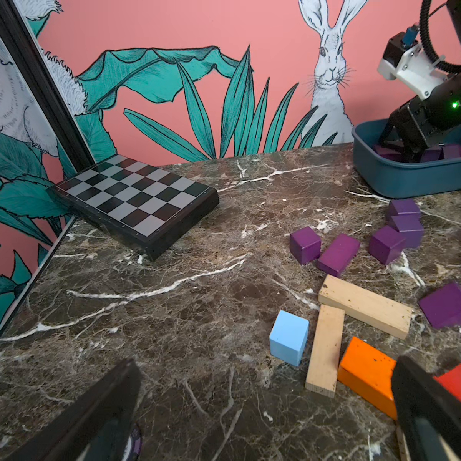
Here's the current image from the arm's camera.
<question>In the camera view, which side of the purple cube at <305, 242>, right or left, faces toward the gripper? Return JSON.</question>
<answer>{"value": "left"}</answer>
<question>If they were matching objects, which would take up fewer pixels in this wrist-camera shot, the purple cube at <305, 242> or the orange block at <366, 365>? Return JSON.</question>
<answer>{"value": "the purple cube"}</answer>
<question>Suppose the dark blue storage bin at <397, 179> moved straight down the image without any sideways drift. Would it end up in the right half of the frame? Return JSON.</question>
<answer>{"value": "yes"}</answer>
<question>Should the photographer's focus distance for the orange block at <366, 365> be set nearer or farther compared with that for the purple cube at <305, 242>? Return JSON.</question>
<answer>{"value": "nearer"}</answer>
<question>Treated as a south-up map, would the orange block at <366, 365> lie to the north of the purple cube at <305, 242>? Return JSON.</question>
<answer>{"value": "yes"}</answer>
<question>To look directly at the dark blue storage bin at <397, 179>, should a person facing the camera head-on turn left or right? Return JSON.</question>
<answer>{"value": "left"}</answer>
